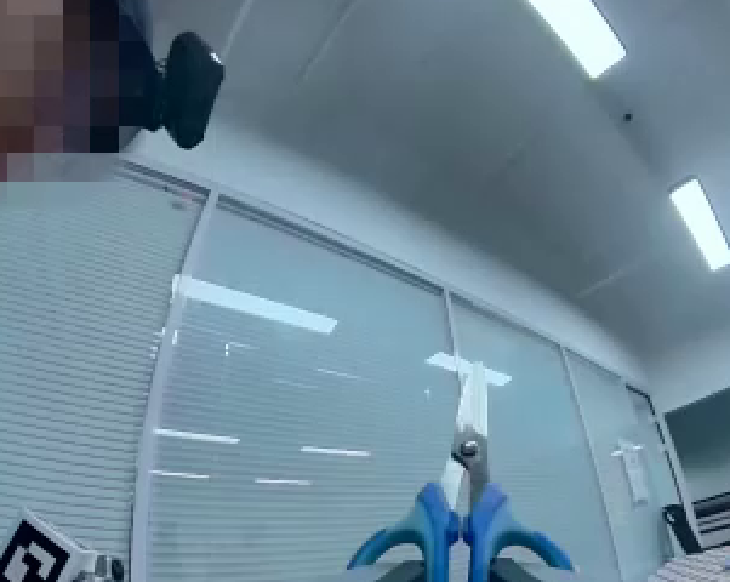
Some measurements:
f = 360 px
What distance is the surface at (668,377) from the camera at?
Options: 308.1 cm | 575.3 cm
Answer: 308.1 cm
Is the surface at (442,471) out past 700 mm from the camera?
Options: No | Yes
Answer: Yes
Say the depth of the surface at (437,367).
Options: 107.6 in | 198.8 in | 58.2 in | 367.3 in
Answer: 58.2 in
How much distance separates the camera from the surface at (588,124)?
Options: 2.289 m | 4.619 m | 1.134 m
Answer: 2.289 m
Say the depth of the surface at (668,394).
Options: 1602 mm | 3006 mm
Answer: 3006 mm
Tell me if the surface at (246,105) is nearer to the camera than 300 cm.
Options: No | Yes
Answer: Yes
